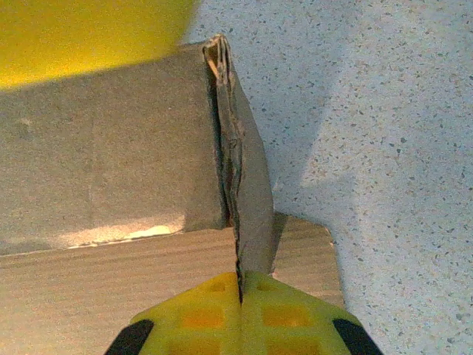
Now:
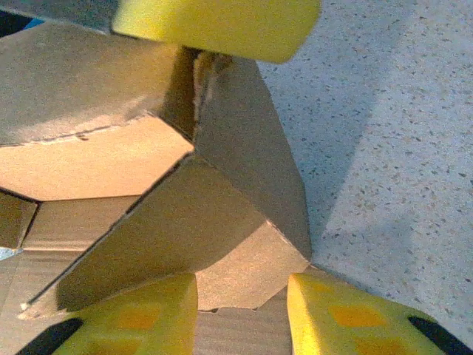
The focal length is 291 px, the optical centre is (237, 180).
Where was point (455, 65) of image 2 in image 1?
[394, 41]
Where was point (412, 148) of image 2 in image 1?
[356, 120]
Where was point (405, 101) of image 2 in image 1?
[352, 75]
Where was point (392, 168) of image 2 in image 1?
[339, 138]
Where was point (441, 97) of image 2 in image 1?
[380, 73]
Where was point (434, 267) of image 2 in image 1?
[368, 219]
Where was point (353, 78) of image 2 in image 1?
[307, 47]
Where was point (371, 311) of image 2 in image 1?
on the gripper
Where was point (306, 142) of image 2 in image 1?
[266, 113]
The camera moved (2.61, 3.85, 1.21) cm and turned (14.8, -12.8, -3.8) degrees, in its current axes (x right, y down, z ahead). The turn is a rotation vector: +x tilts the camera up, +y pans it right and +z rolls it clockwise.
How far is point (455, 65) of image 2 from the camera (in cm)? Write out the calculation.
Match in image 1: (394, 41)
Lens distortion: small
Corrected for the turn = (394, 41) rotated by (-14.8, 12.8, 3.8) degrees = (479, 124)
Shift in y = 124 − 65 = 59 px
Pixels from centre = 124 − 180 = -56 px
Depth = (focal length × move down − pixels from centre × move ahead) / shift = (291 × 3.85 − (-56) × 1.21) / 59 = (1120.35 − (-67.76)) / 59 = 1188.11 / 59 = 20.1 cm
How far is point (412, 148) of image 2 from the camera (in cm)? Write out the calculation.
Match in image 1: (356, 120)
Lens distortion: small
Corrected for the turn = (356, 120) rotated by (-14.8, 12.8, 3.8) degrees = (440, 205)
Shift in y = 205 − 148 = 57 px
Pixels from centre = 205 − 180 = 25 px
Depth = (focal length × move down − pixels from centre × move ahead) / shift = (291 × 3.85 − 25 × 1.21) / 57 = (1120.35 − 30.25) / 57 = 1090.1 / 57 = 19.1 cm
